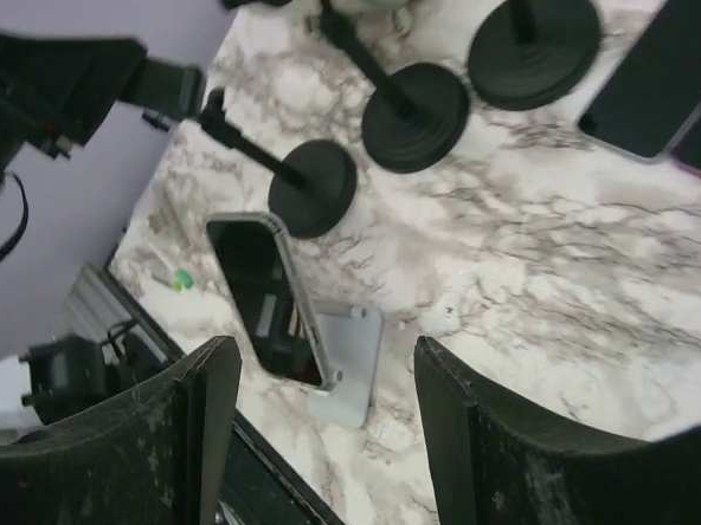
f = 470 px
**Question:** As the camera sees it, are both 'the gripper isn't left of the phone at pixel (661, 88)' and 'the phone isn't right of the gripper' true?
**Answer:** no

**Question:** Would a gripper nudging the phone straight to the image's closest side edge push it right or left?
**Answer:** right

